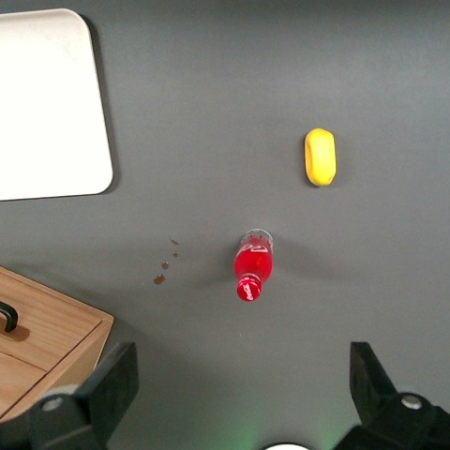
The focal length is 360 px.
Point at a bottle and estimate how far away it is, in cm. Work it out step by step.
Position in the image: (252, 266)
Edges: (233, 265), (272, 265)
Size in the image = 272 - 233 = 39 px
Physical size ≈ 5.1 cm
Depth = focal length * physical size / size in the image = 360 * 5.1 / 39 = 47.1 cm
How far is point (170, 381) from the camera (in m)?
0.66
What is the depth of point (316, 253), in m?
0.59
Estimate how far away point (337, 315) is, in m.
0.62
